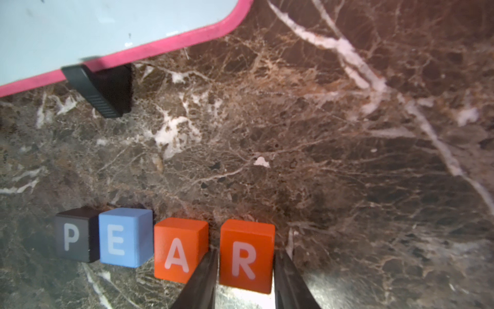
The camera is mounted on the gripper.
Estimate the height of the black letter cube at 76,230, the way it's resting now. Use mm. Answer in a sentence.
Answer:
It's 15 mm tall.
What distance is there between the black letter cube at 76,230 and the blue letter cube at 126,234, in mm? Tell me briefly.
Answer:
About 40 mm, straight-line.
